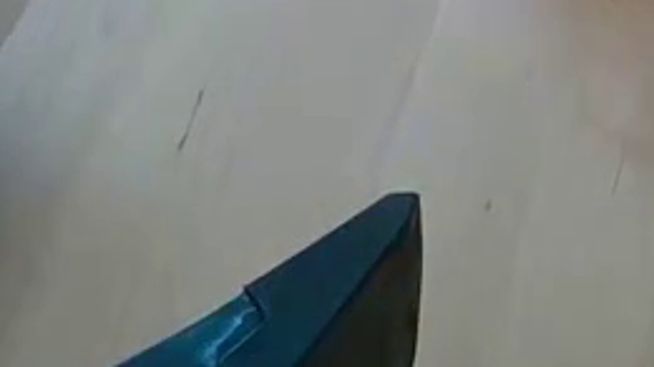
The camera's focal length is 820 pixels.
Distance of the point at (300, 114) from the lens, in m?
Roughly 0.277 m

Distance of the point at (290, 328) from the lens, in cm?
Roughly 7.2 cm

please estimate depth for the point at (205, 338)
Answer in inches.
Roughly 2.8 in

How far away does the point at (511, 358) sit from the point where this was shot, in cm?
Roughly 24.3 cm

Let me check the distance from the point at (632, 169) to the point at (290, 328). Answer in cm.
Roughly 20.6 cm

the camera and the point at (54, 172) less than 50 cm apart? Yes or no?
Yes

